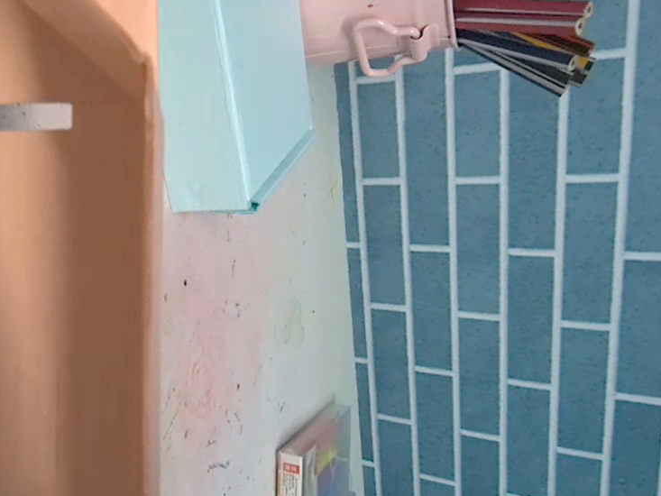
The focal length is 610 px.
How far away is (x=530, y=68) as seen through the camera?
14.47 inches

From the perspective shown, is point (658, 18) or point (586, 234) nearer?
point (658, 18)

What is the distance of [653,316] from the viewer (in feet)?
2.05

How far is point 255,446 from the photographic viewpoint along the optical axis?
0.42m

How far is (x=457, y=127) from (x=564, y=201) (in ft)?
0.34

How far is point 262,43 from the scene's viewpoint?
30.0 centimetres

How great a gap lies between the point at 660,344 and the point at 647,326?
1.8 cm

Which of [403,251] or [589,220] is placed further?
[403,251]

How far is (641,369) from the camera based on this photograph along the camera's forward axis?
0.65 meters

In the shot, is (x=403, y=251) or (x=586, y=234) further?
(x=403, y=251)

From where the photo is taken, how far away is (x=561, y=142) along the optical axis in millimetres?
592

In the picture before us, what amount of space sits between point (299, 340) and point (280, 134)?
0.22 m

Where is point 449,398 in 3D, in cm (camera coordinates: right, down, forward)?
(11.1, 14.5, 70.8)

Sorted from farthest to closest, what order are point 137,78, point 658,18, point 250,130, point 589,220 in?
point 589,220 → point 658,18 → point 250,130 → point 137,78

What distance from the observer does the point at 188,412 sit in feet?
1.06

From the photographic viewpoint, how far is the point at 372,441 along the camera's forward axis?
752 millimetres

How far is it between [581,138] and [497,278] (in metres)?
0.14

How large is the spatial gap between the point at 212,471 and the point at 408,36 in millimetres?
251

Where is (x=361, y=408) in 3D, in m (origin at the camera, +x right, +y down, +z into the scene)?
(0.025, 0.169, 0.742)

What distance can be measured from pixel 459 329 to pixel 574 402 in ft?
0.37

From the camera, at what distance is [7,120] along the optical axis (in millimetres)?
115

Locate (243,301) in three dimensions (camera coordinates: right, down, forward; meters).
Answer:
(-0.057, 0.032, 0.391)

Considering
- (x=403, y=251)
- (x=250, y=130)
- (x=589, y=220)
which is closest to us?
(x=250, y=130)
